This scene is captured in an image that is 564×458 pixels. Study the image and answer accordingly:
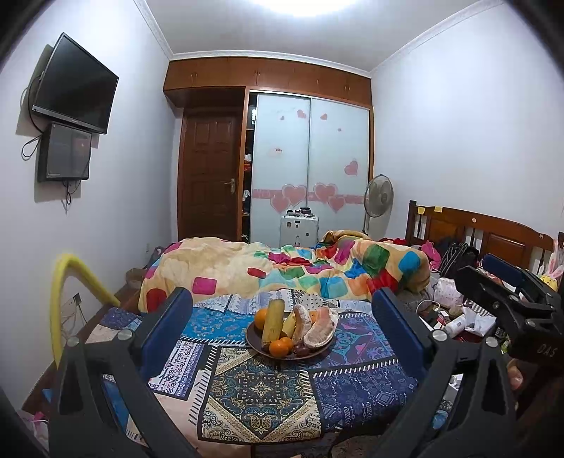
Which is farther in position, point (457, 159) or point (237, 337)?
point (457, 159)

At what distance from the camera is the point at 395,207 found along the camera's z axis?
78.74 inches

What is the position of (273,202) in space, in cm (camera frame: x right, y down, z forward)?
(-10.4, -27.7, 234.0)

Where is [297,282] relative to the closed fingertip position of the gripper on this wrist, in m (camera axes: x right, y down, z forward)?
(0.058, 0.188, 0.730)

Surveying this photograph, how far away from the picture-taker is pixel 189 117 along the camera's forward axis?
255.0 cm

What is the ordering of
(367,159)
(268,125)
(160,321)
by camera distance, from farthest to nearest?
(367,159) → (268,125) → (160,321)

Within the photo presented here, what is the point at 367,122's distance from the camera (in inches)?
90.83

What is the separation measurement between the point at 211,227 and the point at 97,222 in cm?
177.2

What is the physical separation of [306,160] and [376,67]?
5.221ft

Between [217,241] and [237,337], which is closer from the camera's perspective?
[237,337]

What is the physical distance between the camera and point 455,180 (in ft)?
3.890

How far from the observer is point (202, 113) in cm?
256.7

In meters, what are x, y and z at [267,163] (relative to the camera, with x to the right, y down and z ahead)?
(-0.169, -0.695, 2.270)

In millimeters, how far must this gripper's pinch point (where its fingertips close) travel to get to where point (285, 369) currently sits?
321

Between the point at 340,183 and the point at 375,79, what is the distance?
1.487m

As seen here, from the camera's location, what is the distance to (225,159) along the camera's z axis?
2.715 metres

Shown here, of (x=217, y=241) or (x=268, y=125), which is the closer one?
(x=217, y=241)

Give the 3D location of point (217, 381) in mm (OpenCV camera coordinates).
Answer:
(-116, 273, 301)

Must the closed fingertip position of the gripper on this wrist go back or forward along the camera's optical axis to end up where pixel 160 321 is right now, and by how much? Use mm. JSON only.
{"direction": "back", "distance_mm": 54}

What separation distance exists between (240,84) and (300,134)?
907 mm

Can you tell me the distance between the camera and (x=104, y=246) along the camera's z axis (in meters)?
1.174

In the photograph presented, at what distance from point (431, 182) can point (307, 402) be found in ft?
5.930

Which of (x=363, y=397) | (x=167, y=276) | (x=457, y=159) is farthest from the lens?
(x=457, y=159)

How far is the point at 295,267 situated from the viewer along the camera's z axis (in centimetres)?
103.2

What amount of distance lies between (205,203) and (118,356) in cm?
292.2

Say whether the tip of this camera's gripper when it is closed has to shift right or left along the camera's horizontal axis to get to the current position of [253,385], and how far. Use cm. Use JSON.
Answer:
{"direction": "left", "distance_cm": 5.0}

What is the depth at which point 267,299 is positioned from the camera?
2.300ft
